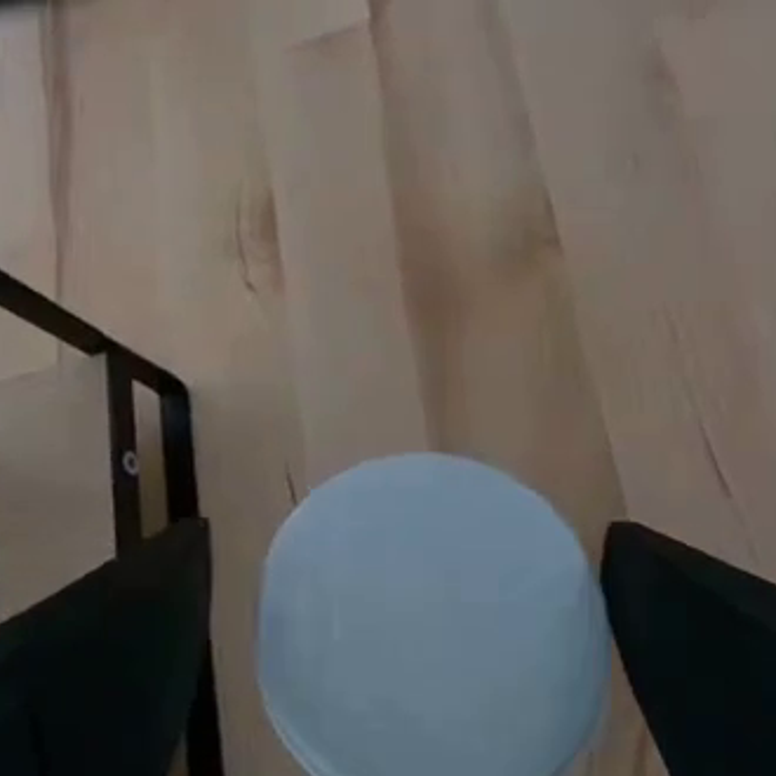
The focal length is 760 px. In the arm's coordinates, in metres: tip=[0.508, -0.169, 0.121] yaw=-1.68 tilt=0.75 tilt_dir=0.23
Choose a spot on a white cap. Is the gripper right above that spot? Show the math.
White cap: pixel (417, 636)
Going straight down, the gripper lands at: (423, 563)
Gap right in the image ≈ -0.001 m
Gap up in the image ≈ -0.010 m
Image right, in the arm's axes = (cos(yaw), sin(yaw)) = (cos(-1.68), sin(-1.68)) = (-0.109, -0.994)
Image up, in the arm's axes = (-sin(yaw), cos(yaw)) = (0.994, -0.109)
Move = gap right * image right + gap up * image up = -0.001 * (-0.109, -0.994) + (-0.010) * (0.994, -0.109) = (-0.010, 0.002) m
Goal = tip + move = (0.508, -0.169) + (-0.010, 0.002) = (0.498, -0.167) m
Distance to move = sqrt((-0.010)^2 + 0.002^2) = 0.010 m
Lined up (within 0.02 m)? 0.010 < 0.02, so yes
